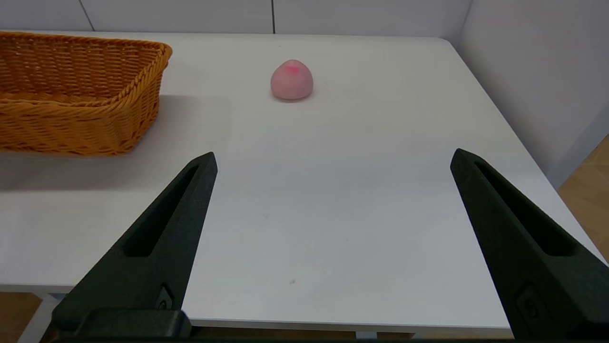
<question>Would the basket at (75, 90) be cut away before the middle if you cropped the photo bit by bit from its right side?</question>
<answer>No</answer>
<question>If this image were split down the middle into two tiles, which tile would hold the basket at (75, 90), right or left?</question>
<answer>Left</answer>
